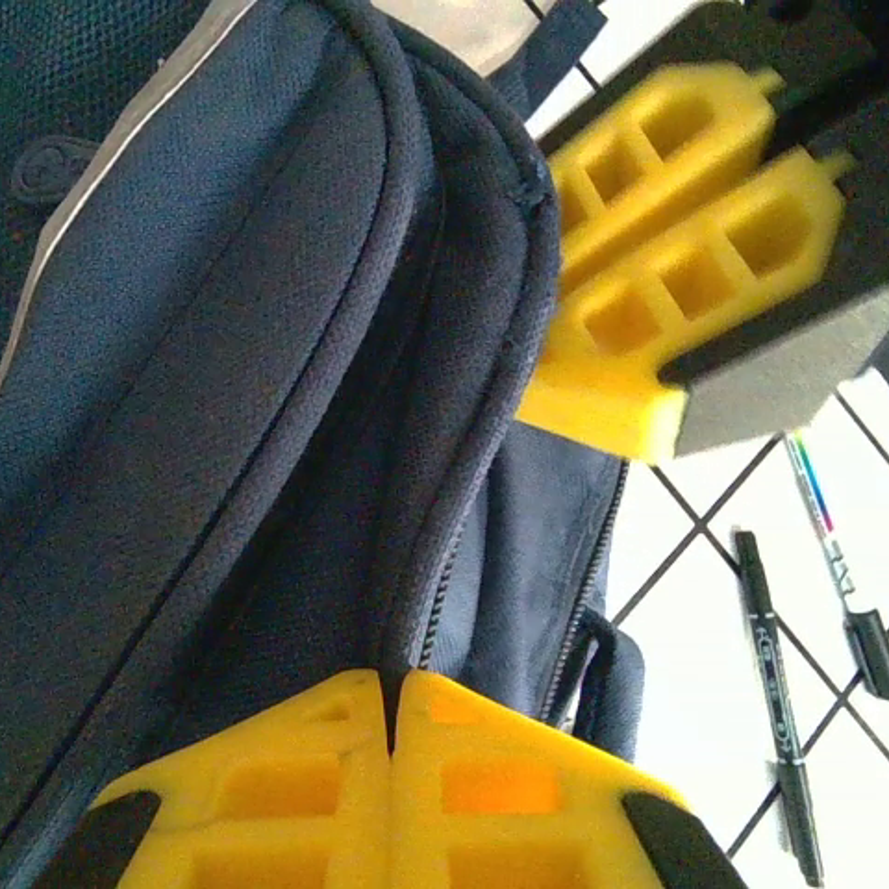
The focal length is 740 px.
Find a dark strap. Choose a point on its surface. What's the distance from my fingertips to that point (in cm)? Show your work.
Where the fingertips would meet: at (379, 715), depth ≈ 9.4 cm
Dark strap: at (526, 78), depth ≈ 30.0 cm
Ahead = object depth − fingertip depth = 30.0 − 9.4 = 20.6 cm
Right of the fingertips ≈ 6.4 cm
Down from the fingertips ≈ -18.7 cm
Straight-line distance = √(ahead² + right² + down²) = √(20.6² + 6.4² + (-18.7)²) = 28.5 cm
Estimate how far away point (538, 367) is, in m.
0.124
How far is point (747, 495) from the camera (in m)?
0.314
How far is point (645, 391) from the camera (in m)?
0.113
